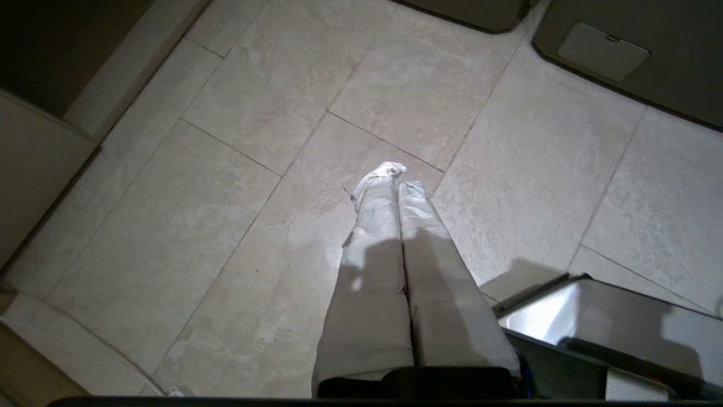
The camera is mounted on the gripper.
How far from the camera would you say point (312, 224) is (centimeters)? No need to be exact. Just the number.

91

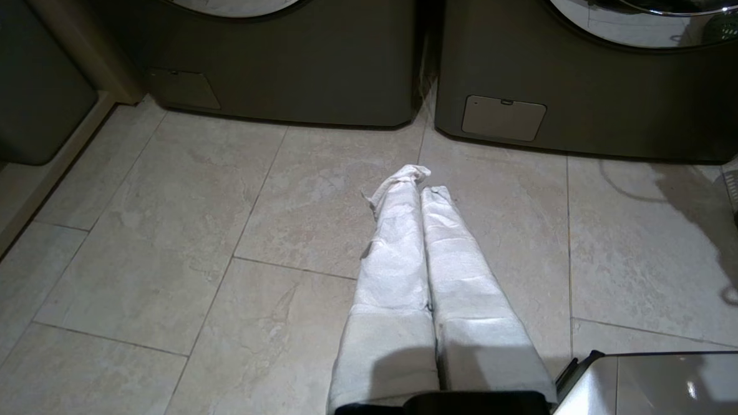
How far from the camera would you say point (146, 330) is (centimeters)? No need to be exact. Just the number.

81

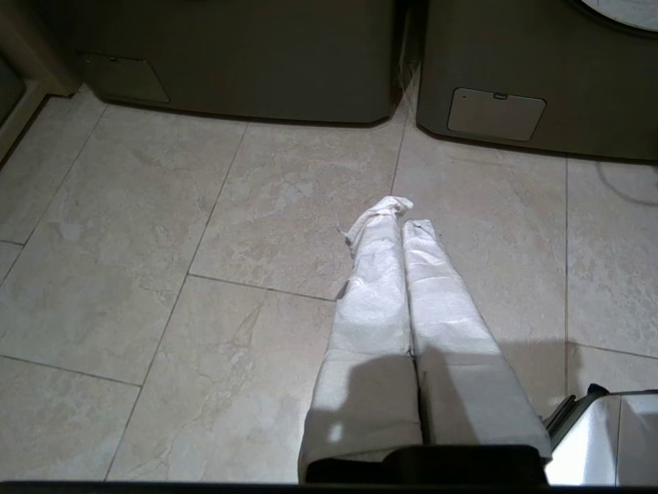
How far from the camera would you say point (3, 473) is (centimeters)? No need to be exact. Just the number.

74

